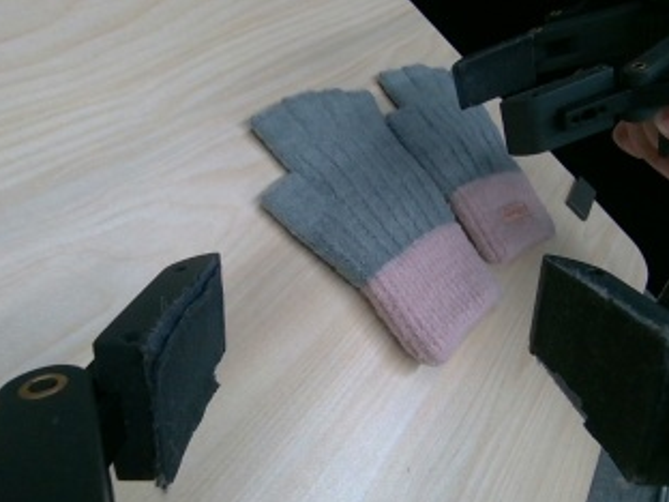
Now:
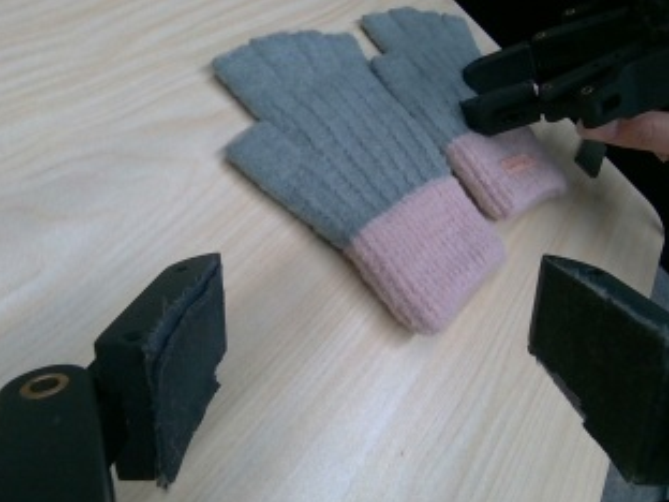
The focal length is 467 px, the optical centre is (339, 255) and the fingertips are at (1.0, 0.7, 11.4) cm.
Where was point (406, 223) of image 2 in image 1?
[415, 266]
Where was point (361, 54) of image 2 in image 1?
[377, 110]
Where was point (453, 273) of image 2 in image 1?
[455, 311]
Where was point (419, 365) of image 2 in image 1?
[424, 392]
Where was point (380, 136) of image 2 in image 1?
[393, 185]
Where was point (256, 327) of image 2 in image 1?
[286, 356]
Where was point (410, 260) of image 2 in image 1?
[419, 299]
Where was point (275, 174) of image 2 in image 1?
[303, 221]
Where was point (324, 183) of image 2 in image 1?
[345, 229]
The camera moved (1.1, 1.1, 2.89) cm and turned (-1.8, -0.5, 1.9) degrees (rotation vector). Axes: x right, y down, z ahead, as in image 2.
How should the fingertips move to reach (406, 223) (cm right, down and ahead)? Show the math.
In image 1: (415, 266)
Lens distortion: small
With the camera's turn undone = (415, 266) rotated by (1.8, 0.5, -1.9) degrees = (419, 249)
Disparity in y = 249 - 223 = 26 px
Pixels from centre = 249 - 255 = -6 px
Depth = (focal length · move down - pixels from centre · move ahead) / disparity = (467 · 1.1 - (-6) · 2.89) / 26 = (513.7 - (-17.34)) / 26 = 531.04 / 26 = 20.4 cm
Right of the camera = (x - centre x) · depth / focal length = (406 - 339) · 20.4 / 467 = 2.9 cm
Down from the camera = (y - centre y) · depth / focal length = (223 - 255) · 20.4 / 467 = -1.4 cm
Offset = (right, down, depth) - fingertips = (2.9, -1.4, 20.4) - (1.0, 0.7, 11.4) = (1.9, -2.1, 9.0) cm
If I closed now, would that point be between the fingertips? no
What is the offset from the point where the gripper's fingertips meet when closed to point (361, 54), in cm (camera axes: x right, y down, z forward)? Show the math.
In image 1: (377, 110)
Lens distortion: small
With the camera's turn undone = (377, 110) rotated by (1.8, 0.5, -1.9) degrees = (376, 92)
Disparity in y = 92 - 54 = 38 px
Pixels from centre = 92 - 255 = -163 px
Depth = (focal length · move down - pixels from centre · move ahead) / disparity = (467 · 1.1 - (-163) · 2.89) / 38 = (513.7 - (-471.07)) / 38 = 984.77 / 38 = 25.9 cm
Right of the camera = (x - centre x) · depth / focal length = (361 - 339) · 25.9 / 467 = 1.2 cm
Down from the camera = (y - centre y) · depth / focal length = (54 - 255) · 25.9 / 467 = -11.1 cm
Offset = (right, down, depth) - fingertips = (1.2, -11.1, 25.9) - (1.0, 0.7, 11.4) = (0.2, -11.8, 14.5) cm
If I closed now, would that point be between the fingertips? no
